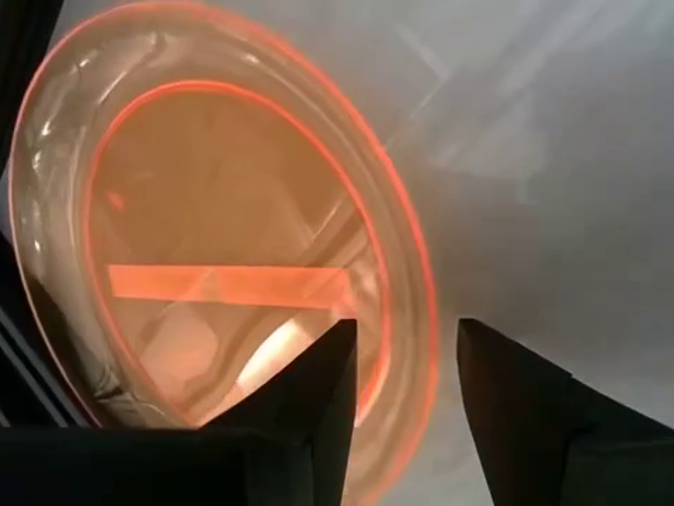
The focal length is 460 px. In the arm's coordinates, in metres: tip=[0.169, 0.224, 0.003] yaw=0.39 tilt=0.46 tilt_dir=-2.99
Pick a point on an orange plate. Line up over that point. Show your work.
Orange plate: at (212, 211)
Spot straight below the gripper: (415, 327)
Gap right in the image ≈ -0.063 m
Gap up in the image ≈ 0.026 m
Image right, in the arm's axes = (cos(yaw), sin(yaw)) = (cos(0.39), sin(0.39)) = (0.925, 0.380)
Image up, in the arm's axes = (-sin(yaw), cos(yaw)) = (-0.380, 0.925)
Move = gap right * image right + gap up * image up = -0.063 * (0.925, 0.380) + 0.026 * (-0.380, 0.925) = (-0.068, 0.000) m
Goal = tip + move = (0.169, 0.224) + (-0.068, 0.000) = (0.101, 0.224) m
Length of the move = sqrt((-0.068)^2 + 0.000^2) = 0.068 m
Lined up before the move (within 0.02 m)? 0.068 >= 0.02, so no
